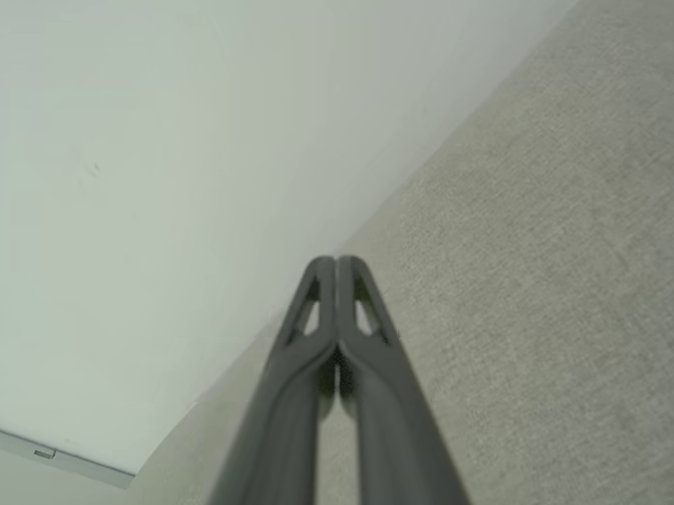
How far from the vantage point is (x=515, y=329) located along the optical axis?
0.226 meters

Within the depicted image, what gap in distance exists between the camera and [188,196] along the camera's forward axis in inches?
25.18

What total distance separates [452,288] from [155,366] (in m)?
0.674

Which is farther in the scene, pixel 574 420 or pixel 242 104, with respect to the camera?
pixel 242 104

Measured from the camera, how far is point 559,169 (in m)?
0.259

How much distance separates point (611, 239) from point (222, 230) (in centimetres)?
53.6

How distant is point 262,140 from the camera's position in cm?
59.9

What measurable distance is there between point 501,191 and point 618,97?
0.076 m

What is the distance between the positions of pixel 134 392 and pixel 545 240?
80.7 cm

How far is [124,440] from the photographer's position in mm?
941

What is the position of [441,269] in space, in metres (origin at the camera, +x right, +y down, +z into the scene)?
(0.063, 0.010, 0.301)

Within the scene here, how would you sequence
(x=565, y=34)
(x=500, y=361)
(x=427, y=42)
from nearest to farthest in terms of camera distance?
(x=500, y=361), (x=565, y=34), (x=427, y=42)

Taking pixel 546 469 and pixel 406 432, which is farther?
pixel 546 469

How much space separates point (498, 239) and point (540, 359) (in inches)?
3.19

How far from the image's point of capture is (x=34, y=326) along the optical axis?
76.5 cm

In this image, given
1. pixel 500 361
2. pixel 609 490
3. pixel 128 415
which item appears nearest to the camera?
pixel 609 490

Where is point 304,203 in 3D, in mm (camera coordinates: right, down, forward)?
(-43, -65, 649)

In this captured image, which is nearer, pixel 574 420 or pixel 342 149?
pixel 574 420

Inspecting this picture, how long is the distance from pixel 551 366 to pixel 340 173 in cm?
45.8

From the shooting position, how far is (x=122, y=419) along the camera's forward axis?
90.3 cm

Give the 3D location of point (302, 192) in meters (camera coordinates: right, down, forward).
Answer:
(-0.045, -0.078, 0.640)

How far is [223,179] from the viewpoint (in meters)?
0.627

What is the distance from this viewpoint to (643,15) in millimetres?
269
